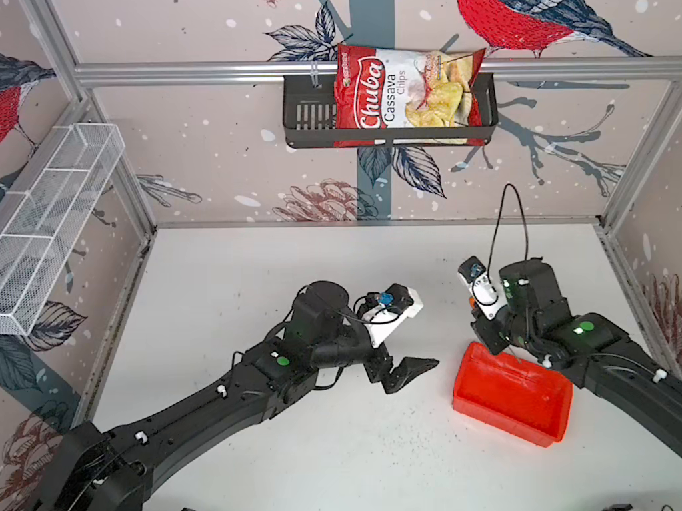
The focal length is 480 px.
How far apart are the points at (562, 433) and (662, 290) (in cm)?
46.9
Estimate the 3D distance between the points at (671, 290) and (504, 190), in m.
0.634
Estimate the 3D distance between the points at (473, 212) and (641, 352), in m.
0.750
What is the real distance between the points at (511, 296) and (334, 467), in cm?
45.2
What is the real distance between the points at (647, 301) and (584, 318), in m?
0.663
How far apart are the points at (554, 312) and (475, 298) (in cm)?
12.0
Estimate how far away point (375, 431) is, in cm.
89.5
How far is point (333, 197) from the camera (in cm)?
122.4
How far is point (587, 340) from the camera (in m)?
0.574
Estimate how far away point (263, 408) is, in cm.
56.0
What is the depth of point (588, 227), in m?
1.233
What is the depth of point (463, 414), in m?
0.910
